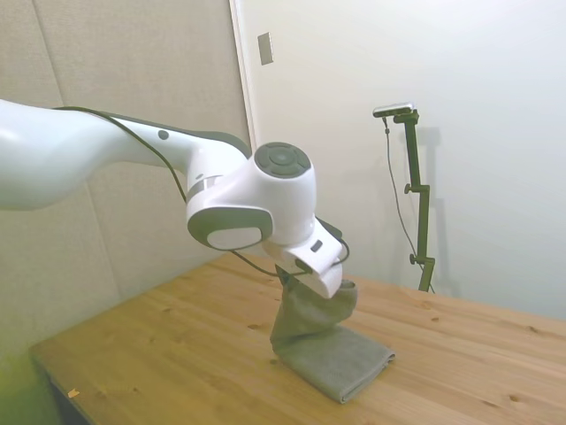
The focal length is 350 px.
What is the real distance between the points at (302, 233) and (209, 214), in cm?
14.1
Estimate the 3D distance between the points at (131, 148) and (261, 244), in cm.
26.5
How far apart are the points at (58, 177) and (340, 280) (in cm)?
41.0
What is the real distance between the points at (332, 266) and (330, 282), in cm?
2.3
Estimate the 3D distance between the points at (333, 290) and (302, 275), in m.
0.056
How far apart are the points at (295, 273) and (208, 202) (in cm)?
23.0
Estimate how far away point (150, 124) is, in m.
0.461
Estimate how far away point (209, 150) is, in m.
0.484
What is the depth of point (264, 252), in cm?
62.1
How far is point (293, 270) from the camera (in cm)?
59.0
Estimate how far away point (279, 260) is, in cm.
60.3
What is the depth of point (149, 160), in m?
0.478
